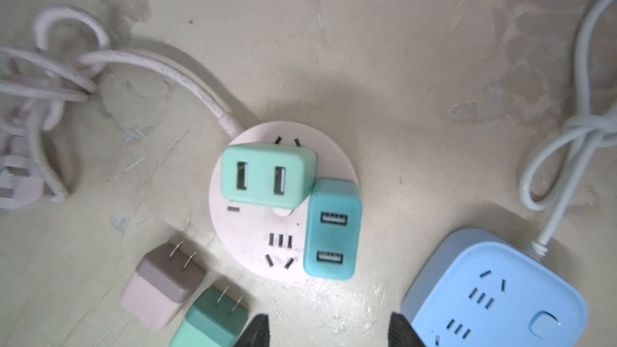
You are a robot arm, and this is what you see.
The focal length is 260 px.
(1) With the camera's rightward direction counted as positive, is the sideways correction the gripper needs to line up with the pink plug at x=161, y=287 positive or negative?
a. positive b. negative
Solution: b
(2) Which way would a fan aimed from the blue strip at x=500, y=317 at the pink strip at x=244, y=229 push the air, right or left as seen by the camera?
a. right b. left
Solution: b
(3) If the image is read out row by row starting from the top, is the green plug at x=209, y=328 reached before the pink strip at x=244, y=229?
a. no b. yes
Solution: a
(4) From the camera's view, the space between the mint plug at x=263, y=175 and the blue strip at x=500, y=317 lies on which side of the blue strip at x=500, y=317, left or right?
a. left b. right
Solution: a
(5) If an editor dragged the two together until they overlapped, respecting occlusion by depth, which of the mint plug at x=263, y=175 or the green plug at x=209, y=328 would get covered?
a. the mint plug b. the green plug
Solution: b
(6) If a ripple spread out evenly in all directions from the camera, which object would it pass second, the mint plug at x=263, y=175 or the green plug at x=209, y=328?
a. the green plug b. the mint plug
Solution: a
